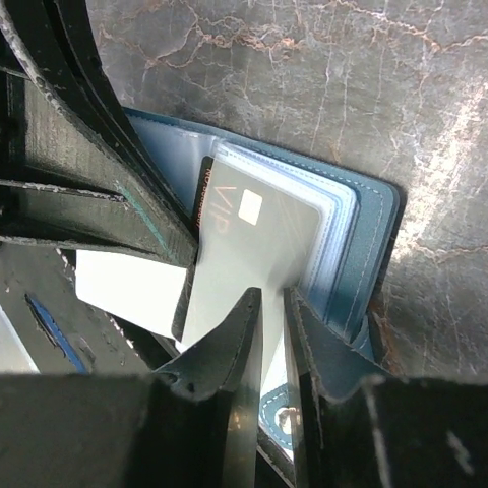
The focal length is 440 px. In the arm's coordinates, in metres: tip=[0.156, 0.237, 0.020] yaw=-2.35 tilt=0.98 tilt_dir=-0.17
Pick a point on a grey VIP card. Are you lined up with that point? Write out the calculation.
Grey VIP card: pixel (256, 224)
Going straight down, the gripper lands at: (299, 288)
Error right in the image ≈ -0.011 m
Error up in the image ≈ 0.024 m
Image right, in the arm's axes = (cos(yaw), sin(yaw)) = (cos(-2.35), sin(-2.35)) = (-0.703, -0.711)
Image up, in the arm's axes = (-sin(yaw), cos(yaw)) = (0.711, -0.703)
Move = error right · image right + error up · image up = -0.011 · (-0.703, -0.711) + 0.024 · (0.711, -0.703) = (0.025, -0.009) m
Target = tip + move = (0.156, 0.237) + (0.025, -0.009) = (0.181, 0.228) m
Distance to move = √(0.025² + (-0.009)²) = 0.027 m
Lined up (within 0.02 m)? 0.027 ≥ 0.02, so no
